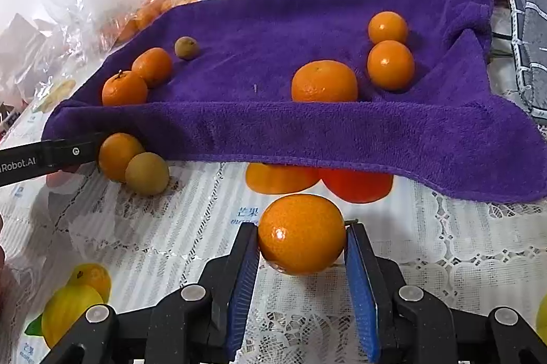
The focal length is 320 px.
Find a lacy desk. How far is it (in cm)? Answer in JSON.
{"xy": [479, 265], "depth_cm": 11.6}
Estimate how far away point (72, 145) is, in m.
0.170
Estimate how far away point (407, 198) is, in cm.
15.0
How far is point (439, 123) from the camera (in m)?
0.134
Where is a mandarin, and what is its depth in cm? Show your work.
Position in the image: (302, 234)
Endpoints: (258, 234), (345, 234)
Span in the image = 345 - 258 = 87 px
Actual span ≈ 3.1 cm
Depth = focal length × actual span / span in the image = 320 × 3.1 / 87 = 11.4 cm
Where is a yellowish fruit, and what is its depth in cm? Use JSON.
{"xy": [147, 174], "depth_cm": 18.0}
